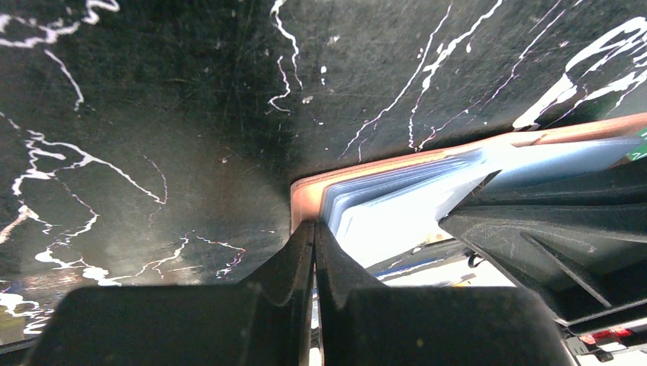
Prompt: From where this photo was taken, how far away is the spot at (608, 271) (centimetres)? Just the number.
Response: 15.5

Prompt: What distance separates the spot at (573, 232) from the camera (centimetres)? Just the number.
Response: 14.0

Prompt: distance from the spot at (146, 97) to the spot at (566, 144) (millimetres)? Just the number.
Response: 160

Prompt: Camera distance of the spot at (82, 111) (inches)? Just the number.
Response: 2.5

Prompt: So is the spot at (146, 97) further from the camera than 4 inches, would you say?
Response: No

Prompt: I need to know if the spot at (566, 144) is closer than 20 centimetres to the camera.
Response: Yes

